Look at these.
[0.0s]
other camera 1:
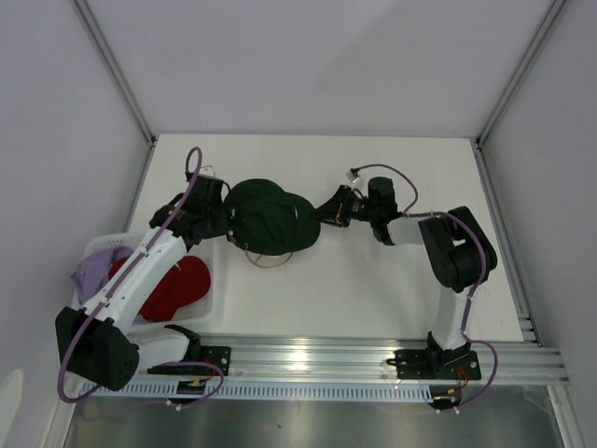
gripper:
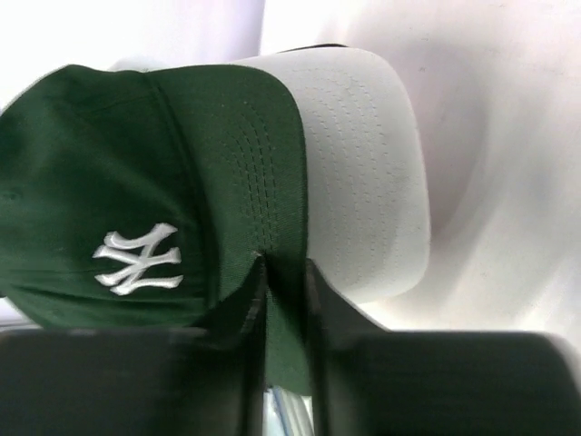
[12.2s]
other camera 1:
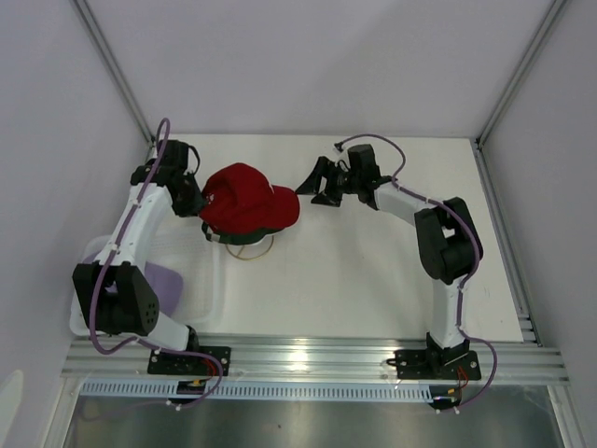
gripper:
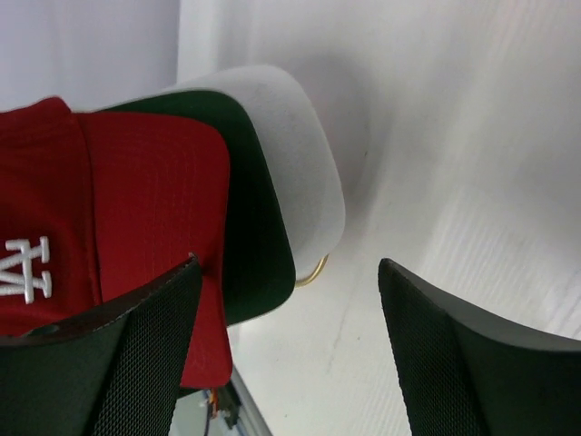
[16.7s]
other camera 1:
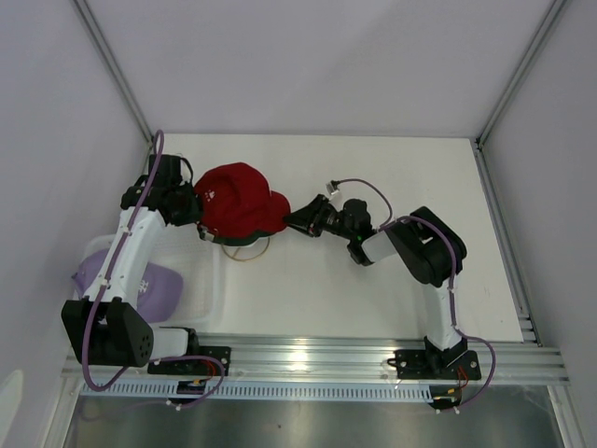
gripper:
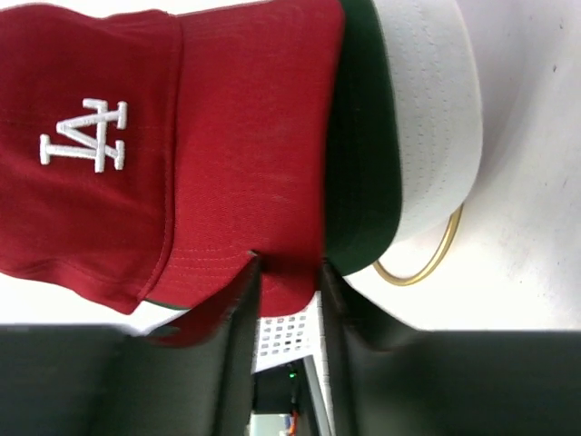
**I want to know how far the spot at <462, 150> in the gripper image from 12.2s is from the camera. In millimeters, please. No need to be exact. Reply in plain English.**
The spot at <462, 150> in the gripper image from 12.2s sits about 206 millimetres away.

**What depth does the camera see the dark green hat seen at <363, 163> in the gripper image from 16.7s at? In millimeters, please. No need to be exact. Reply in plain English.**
Depth: 134 millimetres.

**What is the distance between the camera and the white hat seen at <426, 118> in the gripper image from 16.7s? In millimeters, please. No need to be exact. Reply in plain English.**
Estimated at 143 millimetres.

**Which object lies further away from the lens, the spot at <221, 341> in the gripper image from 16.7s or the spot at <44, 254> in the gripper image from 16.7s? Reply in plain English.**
The more distant is the spot at <44, 254> in the gripper image from 16.7s.

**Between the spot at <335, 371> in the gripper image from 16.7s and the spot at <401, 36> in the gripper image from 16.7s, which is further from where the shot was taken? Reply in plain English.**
The spot at <401, 36> in the gripper image from 16.7s is the farther one.

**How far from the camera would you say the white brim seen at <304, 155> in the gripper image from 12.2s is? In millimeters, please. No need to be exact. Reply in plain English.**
The depth is 222 millimetres.

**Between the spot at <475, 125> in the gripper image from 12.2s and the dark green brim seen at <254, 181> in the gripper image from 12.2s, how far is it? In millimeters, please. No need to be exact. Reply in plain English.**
They're about 129 millimetres apart.

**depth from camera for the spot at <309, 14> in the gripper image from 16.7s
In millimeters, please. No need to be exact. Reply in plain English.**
Its depth is about 124 millimetres.

